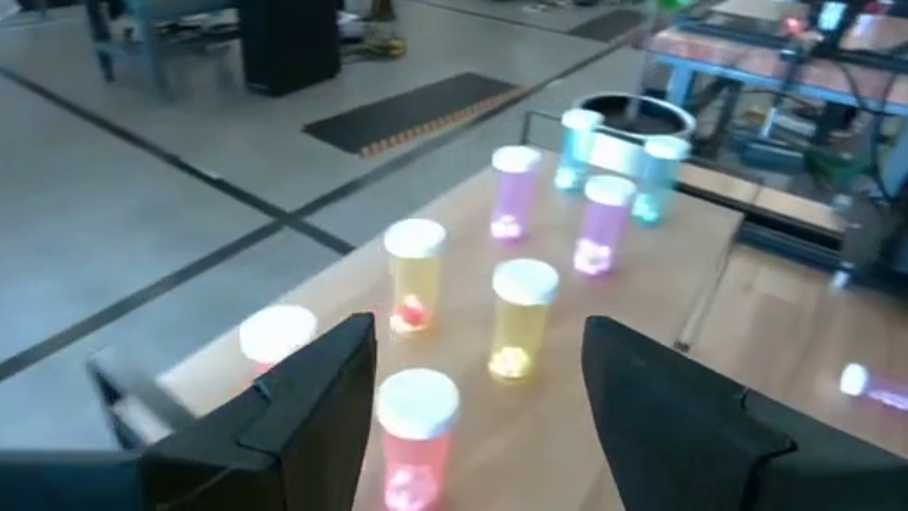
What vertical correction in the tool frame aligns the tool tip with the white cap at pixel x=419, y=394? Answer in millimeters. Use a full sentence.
For the arm to point straight at the white cap at pixel x=419, y=394, its up/down shift in the gripper's own frame is 61 mm down.
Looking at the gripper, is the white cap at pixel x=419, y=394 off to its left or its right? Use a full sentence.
Horizontally, the white cap at pixel x=419, y=394 is offset from the gripper to the left.
